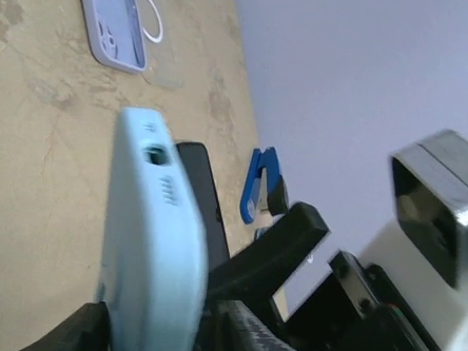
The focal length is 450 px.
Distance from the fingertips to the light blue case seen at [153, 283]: 2 inches.
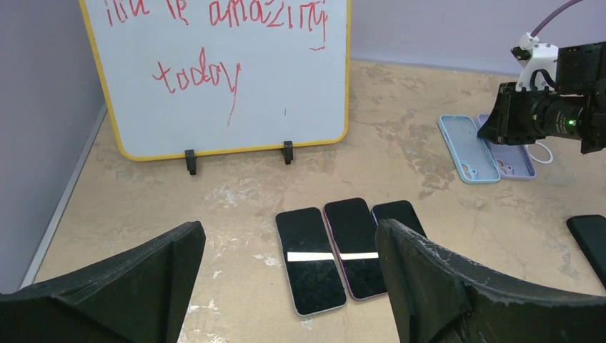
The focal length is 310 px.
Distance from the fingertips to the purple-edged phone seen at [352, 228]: 13 inches.
